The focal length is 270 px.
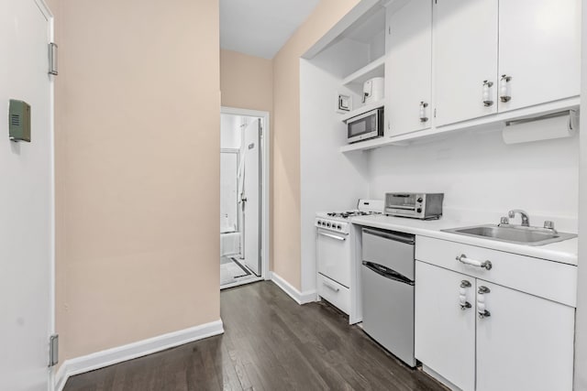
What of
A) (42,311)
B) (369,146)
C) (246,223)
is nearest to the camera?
(42,311)

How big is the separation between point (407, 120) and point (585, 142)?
3.85 ft

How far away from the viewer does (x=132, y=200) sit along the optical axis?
185 centimetres

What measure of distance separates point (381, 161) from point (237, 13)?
6.67 ft

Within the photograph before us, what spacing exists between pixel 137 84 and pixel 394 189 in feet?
7.73

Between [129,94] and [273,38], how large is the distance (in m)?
1.76

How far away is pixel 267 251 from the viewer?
11.1 ft

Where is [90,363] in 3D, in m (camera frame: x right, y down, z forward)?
(-1.32, 1.09, 1.73)

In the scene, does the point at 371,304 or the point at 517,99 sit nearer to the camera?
the point at 517,99

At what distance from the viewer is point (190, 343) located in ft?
6.62

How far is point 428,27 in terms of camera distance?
1.85 metres

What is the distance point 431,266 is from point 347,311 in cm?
101

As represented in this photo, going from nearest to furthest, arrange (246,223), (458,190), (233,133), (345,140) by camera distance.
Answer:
(458,190) < (345,140) < (246,223) < (233,133)

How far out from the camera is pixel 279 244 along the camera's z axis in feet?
10.6

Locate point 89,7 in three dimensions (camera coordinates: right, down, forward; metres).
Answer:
(-1.31, -1.21, 1.72)

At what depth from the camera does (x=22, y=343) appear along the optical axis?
3.79 ft

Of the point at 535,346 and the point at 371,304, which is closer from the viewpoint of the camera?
the point at 535,346

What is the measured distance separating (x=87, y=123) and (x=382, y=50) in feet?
8.90

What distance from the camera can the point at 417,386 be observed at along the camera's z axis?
1.56 metres

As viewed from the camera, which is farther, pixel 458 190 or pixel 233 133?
pixel 233 133

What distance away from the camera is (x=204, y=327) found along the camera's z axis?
6.86 ft

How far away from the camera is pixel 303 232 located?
109 inches

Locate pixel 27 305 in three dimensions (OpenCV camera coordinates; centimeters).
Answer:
(-120, 50, 120)
